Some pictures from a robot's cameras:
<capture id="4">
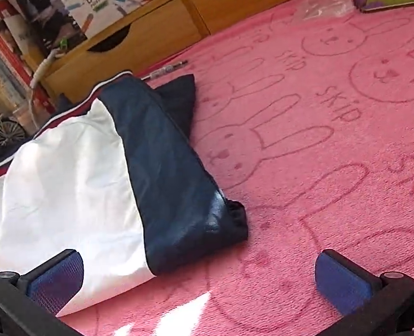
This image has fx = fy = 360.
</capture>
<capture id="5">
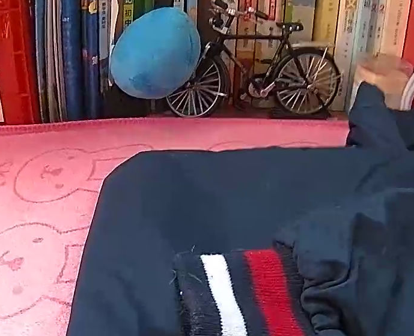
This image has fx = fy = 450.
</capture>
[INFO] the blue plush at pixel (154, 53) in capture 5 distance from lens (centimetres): 33
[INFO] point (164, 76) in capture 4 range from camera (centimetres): 46
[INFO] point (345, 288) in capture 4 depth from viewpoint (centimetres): 11
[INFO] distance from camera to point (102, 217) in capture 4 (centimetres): 24
